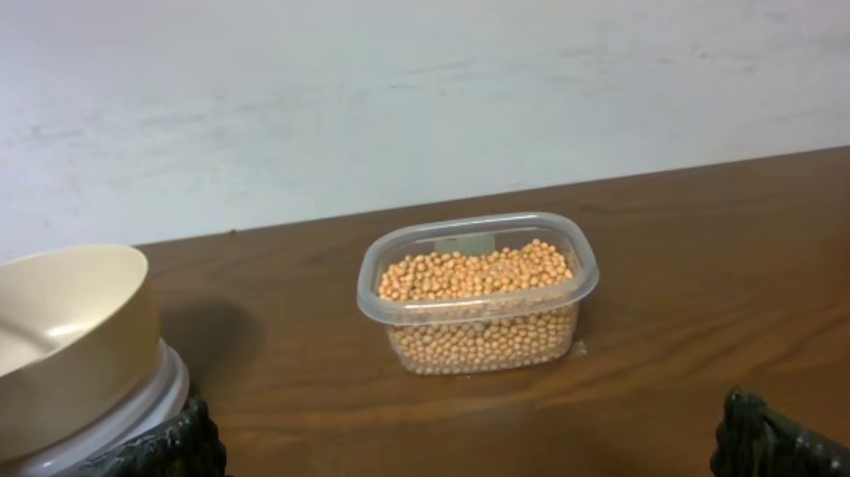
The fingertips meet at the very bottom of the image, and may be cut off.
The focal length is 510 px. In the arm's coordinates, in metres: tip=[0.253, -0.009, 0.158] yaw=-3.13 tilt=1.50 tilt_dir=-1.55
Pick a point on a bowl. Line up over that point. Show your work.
Bowl: pixel (64, 315)
Where the gripper would land: below the image
Error right in the image ≈ -0.314 m
Error up in the image ≈ 0.244 m
Image right, in the arm's axes = (cos(yaw), sin(yaw)) = (cos(-3.13), sin(-3.13)) = (-1.000, -0.012)
Image up, in the arm's axes = (-sin(yaw), cos(yaw)) = (0.012, -1.000)
Move = error right · image right + error up · image up = -0.314 · (-1.000, -0.012) + 0.244 · (0.012, -1.000) = (0.317, -0.240) m
Target = tip + move = (0.253, -0.009) + (0.317, -0.240) = (0.570, -0.249) m
Length of the move = √(0.317² + (-0.240)²) = 0.398 m
Lined up to begin with (within 0.02 m)? 0.398 ≥ 0.02, so no
